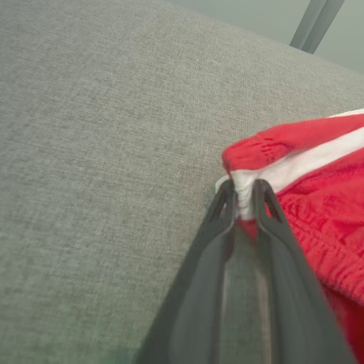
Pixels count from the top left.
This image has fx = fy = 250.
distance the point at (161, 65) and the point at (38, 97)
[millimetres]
Roughly 75 mm in a straight line.
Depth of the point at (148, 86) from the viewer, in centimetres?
I'd say 15.6 cm.
